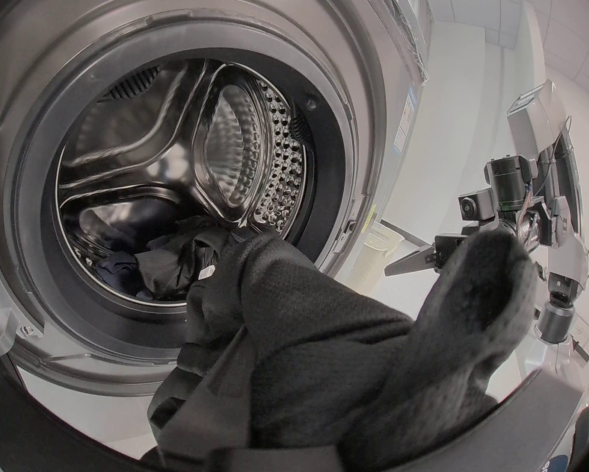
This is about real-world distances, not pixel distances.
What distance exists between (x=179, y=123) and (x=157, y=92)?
0.229ft

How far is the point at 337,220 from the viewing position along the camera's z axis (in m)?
0.259

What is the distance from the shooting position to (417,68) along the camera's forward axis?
0.215m

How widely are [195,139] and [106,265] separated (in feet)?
0.986

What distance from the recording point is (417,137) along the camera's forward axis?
6.315ft

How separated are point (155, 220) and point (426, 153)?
2569 mm

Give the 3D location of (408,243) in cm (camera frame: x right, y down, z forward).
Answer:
(130.8, 10.5, 212.1)

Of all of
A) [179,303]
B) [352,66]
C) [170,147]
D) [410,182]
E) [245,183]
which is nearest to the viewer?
[352,66]

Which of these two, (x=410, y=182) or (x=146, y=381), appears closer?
(x=146, y=381)

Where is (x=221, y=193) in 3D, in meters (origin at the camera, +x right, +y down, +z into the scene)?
(-0.169, -0.099, 0.430)

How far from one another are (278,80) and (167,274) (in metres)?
0.288

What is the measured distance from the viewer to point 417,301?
1.072 metres

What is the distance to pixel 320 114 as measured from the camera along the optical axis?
165mm

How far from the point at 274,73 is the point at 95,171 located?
1.128ft

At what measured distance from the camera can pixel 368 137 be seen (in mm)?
219

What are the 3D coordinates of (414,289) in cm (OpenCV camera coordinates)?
(79.4, 35.5, 119.3)

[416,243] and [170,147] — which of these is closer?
[170,147]

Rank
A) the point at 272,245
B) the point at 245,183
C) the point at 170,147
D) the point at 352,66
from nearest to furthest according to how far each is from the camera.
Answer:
the point at 272,245
the point at 352,66
the point at 170,147
the point at 245,183

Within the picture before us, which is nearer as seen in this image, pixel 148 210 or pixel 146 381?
pixel 146 381

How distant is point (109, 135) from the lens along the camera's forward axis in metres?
0.208

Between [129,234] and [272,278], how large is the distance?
406 mm

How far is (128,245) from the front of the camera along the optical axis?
333mm

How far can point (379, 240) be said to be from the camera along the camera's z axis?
924 mm
